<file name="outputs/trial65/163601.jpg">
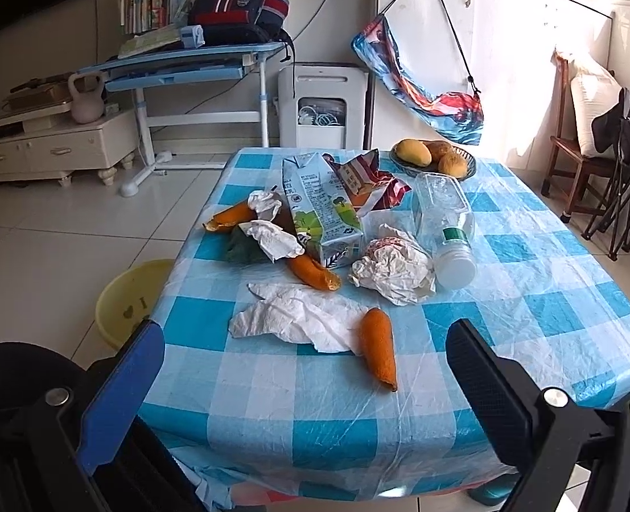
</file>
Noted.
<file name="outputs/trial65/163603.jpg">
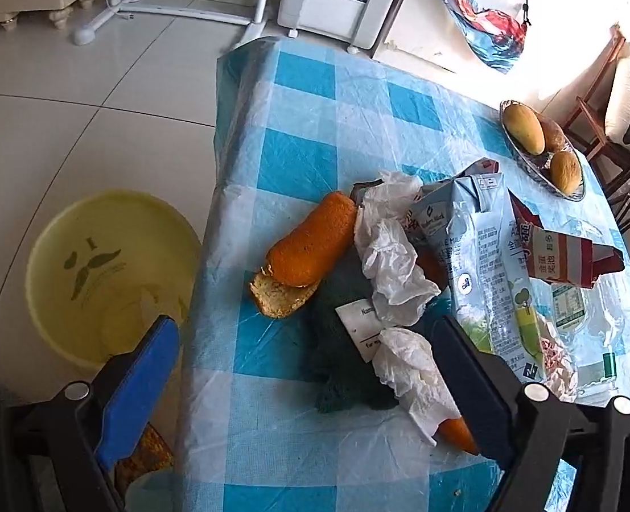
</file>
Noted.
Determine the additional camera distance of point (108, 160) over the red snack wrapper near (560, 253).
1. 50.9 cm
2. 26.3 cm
1. 50.9 cm
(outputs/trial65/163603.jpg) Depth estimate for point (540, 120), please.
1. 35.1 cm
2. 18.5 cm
1. 35.1 cm
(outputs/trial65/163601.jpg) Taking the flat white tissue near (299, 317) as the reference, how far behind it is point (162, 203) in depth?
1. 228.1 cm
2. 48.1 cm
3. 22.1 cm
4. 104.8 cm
4. 104.8 cm
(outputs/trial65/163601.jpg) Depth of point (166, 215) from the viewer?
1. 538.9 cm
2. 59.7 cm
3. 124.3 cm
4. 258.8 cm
3. 124.3 cm
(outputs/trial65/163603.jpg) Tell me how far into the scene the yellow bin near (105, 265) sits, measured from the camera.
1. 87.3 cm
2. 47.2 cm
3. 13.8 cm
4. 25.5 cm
2. 47.2 cm
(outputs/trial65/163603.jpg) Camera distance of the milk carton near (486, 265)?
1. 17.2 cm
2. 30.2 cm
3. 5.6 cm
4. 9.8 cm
1. 17.2 cm
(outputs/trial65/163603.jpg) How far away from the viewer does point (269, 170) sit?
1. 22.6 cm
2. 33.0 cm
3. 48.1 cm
1. 22.6 cm
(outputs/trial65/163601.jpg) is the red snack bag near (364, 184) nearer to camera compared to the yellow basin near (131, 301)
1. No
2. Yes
2. Yes
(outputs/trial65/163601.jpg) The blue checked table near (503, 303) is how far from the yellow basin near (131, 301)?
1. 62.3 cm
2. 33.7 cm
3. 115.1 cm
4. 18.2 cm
1. 62.3 cm
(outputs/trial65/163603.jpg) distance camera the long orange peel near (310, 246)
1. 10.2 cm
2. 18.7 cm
2. 18.7 cm
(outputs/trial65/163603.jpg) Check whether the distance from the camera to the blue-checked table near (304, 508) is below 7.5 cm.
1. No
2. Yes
1. No
